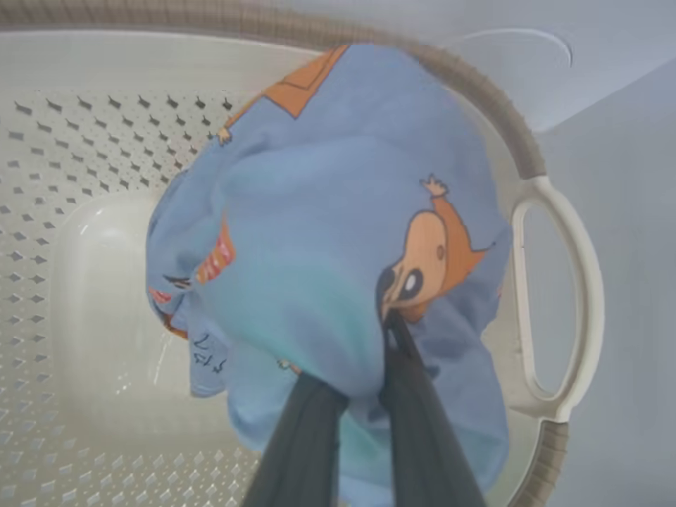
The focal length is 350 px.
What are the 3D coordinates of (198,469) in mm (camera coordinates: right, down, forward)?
(-94, 147, 242)

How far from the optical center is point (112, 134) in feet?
0.607

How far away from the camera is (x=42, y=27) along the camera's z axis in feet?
0.408

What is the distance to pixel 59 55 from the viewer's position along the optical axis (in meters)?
0.135

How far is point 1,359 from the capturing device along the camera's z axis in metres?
0.215

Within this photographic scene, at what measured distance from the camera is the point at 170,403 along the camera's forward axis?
0.245 m

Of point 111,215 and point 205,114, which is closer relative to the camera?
point 205,114

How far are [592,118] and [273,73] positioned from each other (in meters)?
0.362

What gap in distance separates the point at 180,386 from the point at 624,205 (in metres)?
0.453

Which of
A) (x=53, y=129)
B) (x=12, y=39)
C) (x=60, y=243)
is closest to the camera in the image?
(x=12, y=39)

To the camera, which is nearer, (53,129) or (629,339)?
(53,129)

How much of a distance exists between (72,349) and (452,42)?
0.303m

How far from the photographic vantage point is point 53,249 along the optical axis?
236 millimetres

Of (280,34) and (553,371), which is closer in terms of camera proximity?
(280,34)

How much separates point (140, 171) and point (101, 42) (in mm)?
100

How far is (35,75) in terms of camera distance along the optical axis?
0.141 meters

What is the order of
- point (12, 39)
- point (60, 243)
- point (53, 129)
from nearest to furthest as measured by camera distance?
point (12, 39) → point (53, 129) → point (60, 243)

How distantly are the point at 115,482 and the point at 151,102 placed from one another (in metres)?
0.227

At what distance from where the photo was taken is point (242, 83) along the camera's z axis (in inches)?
6.38

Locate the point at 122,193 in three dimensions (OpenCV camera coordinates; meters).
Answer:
(-0.143, -0.040, 0.241)

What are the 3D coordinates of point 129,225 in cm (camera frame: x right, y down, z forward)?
(-14.4, -1.9, 25.0)

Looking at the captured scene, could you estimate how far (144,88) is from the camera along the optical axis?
15.8cm

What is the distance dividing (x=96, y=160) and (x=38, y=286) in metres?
0.098
